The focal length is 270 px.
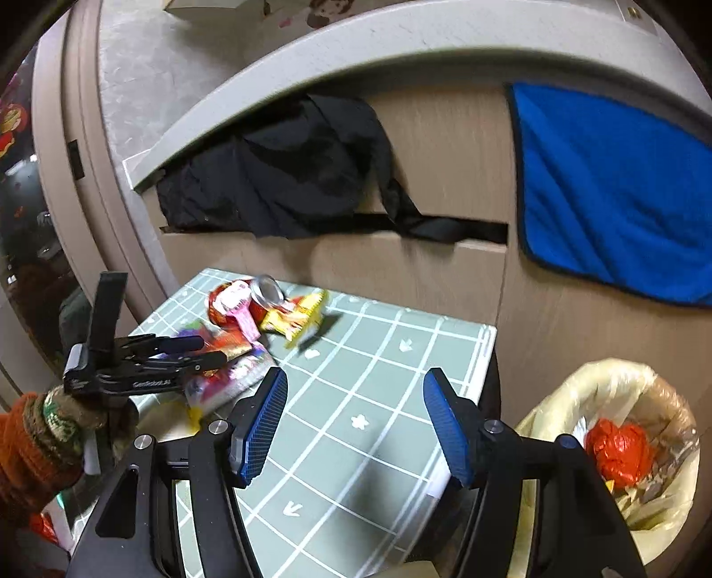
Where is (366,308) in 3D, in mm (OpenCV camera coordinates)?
(15, 10, 347)

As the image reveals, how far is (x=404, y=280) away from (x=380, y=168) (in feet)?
0.454

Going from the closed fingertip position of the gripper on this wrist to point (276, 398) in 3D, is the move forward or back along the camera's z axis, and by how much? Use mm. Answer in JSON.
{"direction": "back", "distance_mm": 29}

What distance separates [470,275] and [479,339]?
0.068 m

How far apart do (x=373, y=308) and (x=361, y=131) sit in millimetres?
209

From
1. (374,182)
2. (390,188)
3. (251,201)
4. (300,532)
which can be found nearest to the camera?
(300,532)

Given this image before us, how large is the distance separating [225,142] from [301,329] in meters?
0.299

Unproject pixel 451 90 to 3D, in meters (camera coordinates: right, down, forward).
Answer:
(0.082, -0.179, 0.170)

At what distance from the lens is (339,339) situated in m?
0.318

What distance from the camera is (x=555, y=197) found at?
0.552 ft

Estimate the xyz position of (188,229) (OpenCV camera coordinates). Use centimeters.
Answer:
(-41.9, -17.9, 57.9)

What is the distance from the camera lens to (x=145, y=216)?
0.650 metres

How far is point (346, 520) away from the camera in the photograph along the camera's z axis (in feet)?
0.507

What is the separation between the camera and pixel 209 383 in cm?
25.8

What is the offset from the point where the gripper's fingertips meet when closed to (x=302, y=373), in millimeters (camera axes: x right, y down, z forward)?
(-58, 43, 157)

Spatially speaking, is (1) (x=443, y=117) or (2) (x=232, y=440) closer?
(2) (x=232, y=440)

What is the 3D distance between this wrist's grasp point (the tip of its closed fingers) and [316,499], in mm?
131

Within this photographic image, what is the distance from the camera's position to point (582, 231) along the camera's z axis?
16.8 centimetres

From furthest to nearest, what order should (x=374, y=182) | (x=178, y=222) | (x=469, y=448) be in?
(x=178, y=222), (x=374, y=182), (x=469, y=448)

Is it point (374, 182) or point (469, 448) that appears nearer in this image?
point (469, 448)

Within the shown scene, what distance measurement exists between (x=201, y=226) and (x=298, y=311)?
13.95 inches

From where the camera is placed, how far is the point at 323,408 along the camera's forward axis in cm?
24.5

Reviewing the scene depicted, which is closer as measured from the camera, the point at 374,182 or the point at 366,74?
the point at 366,74

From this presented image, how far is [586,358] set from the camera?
0.232 m

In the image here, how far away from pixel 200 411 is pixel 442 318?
0.941 feet

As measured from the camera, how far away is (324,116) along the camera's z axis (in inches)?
8.76

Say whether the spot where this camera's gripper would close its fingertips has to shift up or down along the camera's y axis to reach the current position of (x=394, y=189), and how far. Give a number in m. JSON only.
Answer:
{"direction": "up", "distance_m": 0.142}
